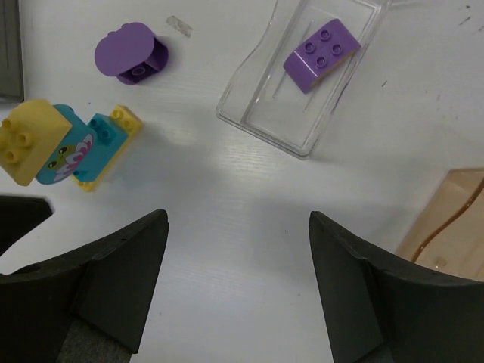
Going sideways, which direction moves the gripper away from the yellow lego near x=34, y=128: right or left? right
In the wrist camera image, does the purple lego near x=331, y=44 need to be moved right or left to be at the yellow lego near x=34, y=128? left
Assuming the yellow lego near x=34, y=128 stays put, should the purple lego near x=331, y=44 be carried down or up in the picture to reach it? down
